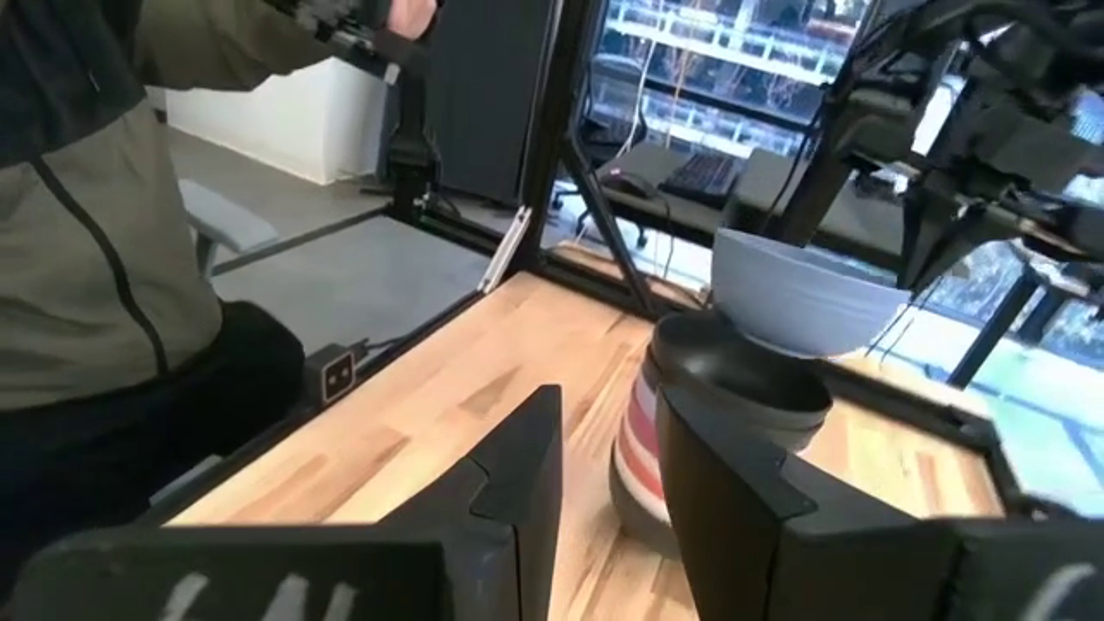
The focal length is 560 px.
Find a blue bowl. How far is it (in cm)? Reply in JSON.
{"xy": [806, 304], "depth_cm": 39.1}
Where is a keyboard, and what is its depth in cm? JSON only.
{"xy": [699, 181], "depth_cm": 134.4}
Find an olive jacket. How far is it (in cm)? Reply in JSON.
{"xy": [109, 302], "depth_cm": 70.9}
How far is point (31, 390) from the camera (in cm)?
68.7
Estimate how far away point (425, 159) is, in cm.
93.8
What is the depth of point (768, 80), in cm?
337.8
